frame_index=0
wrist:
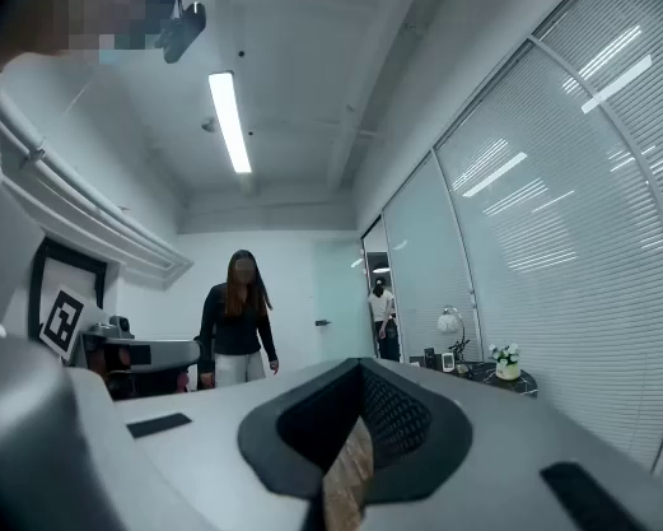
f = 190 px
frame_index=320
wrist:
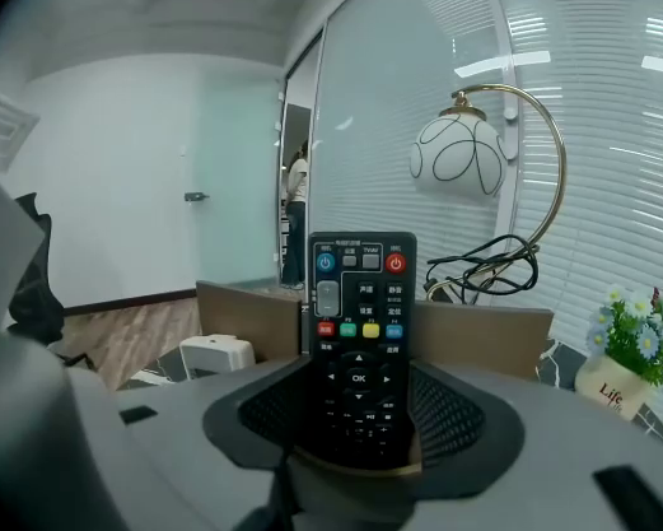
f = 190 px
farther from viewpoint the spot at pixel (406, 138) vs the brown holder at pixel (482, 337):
The spot at pixel (406, 138).
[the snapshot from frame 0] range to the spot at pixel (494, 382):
0.6 metres.
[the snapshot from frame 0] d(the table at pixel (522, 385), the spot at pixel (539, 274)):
0.5 metres.
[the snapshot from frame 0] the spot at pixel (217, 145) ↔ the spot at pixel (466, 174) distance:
3.0 metres.
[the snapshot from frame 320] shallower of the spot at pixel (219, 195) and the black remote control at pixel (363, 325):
The black remote control at pixel (363, 325).
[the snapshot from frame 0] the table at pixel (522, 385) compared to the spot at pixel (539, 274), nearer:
The table at pixel (522, 385).
